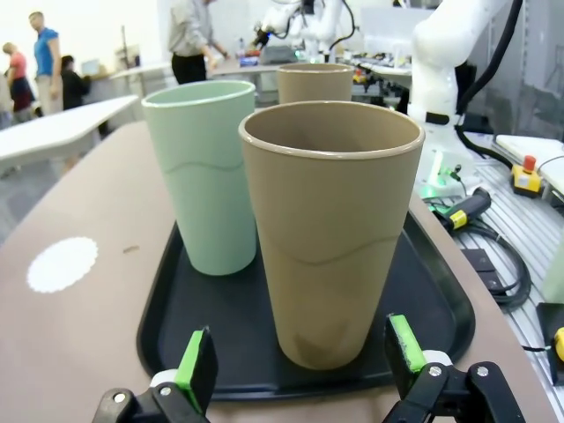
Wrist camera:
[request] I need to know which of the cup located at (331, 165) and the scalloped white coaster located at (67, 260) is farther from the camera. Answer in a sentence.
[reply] Given the cup located at (331, 165) and the scalloped white coaster located at (67, 260), the farther one from the lens is the scalloped white coaster.
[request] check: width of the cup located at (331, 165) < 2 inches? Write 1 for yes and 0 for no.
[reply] 0
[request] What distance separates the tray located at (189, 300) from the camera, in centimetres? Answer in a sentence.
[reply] The tray located at (189, 300) lies at roughly 26.4 centimetres from the camera.
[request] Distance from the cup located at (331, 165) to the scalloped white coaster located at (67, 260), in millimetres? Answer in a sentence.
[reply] The segment joining the scalloped white coaster located at (67, 260) and the cup located at (331, 165) has a length of 340 millimetres.
